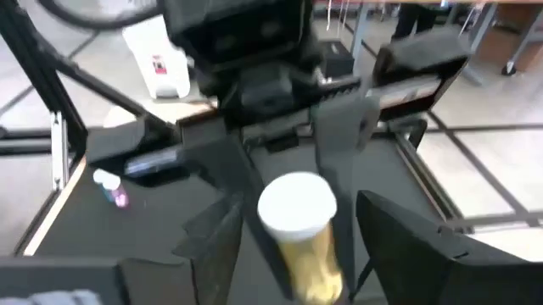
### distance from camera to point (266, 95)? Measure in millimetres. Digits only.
125

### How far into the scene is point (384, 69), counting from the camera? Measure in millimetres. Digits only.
134

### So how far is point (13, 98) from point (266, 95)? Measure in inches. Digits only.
125.1

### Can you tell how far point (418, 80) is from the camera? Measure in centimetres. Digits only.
13.8

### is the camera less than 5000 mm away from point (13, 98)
yes

